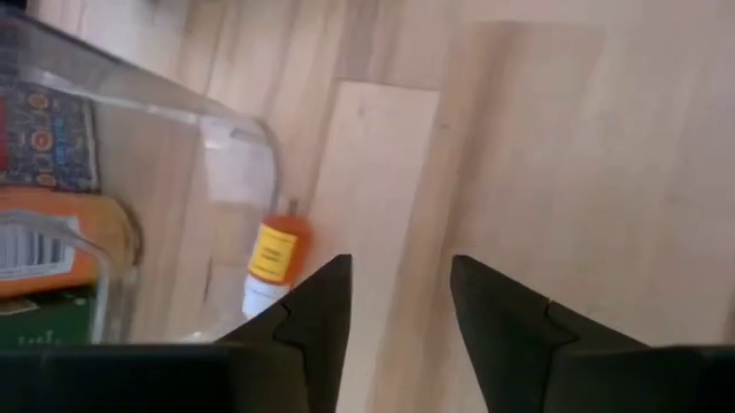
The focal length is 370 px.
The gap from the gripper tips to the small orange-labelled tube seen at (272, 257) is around 0.053 m.
